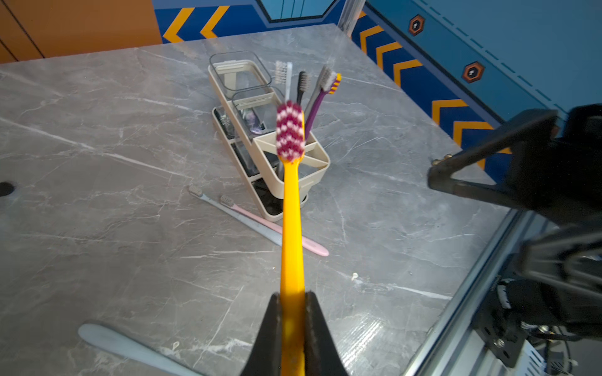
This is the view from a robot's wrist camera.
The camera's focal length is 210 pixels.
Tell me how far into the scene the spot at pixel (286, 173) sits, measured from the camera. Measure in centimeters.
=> 10.0 centimeters from the camera.
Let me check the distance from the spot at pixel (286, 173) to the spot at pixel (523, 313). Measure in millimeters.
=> Approximately 471 millimeters.
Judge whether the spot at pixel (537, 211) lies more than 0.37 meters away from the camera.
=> no
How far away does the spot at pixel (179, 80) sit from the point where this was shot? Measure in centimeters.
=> 42.2 centimeters.
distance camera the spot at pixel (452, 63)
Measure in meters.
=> About 0.562 meters from the camera.
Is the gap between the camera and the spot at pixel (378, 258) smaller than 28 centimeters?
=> no
